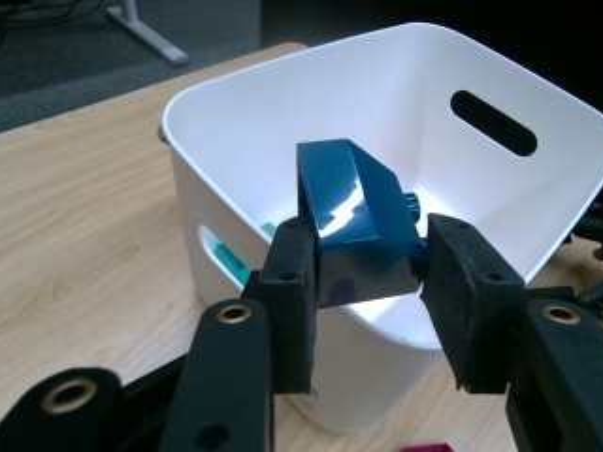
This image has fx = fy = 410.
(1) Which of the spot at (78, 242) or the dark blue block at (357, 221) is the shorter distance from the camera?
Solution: the dark blue block at (357, 221)
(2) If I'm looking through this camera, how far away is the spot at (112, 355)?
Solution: 26.8 cm
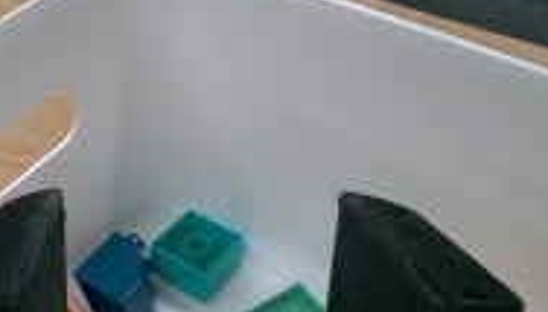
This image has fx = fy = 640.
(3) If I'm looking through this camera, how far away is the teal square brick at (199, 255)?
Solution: 28.5 cm
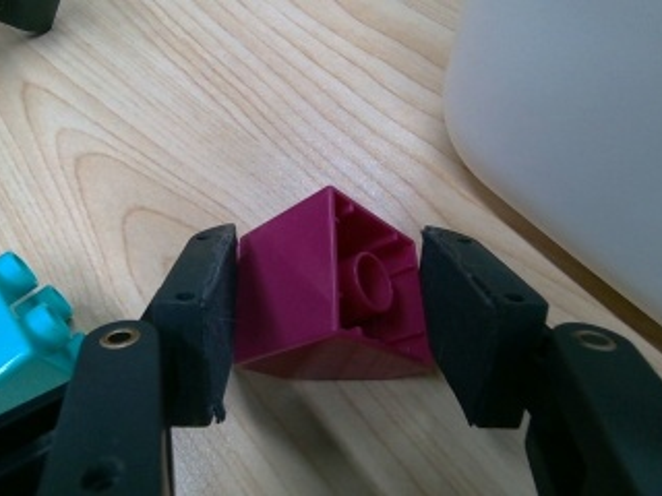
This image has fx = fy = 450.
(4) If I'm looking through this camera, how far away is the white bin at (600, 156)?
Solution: 8.7 cm
